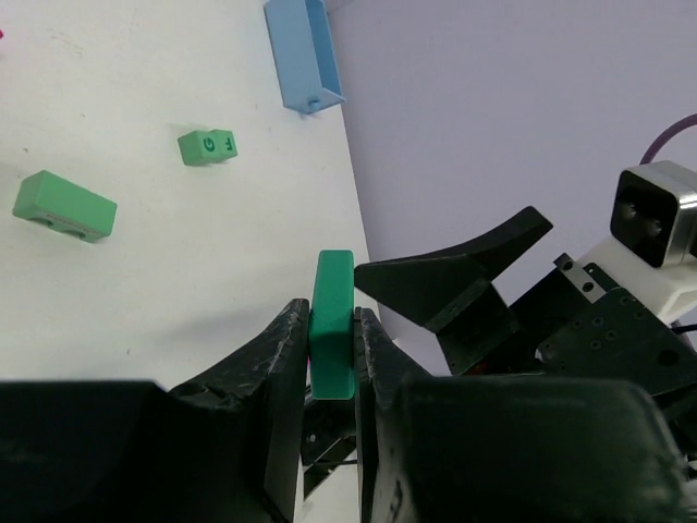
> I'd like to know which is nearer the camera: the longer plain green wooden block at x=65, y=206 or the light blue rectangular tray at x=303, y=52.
the longer plain green wooden block
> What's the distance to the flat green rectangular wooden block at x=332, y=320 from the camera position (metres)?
around 0.147m
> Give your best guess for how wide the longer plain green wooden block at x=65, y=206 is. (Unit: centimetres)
around 4.1cm
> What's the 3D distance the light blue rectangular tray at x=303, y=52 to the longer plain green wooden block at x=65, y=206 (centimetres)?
around 45.2cm
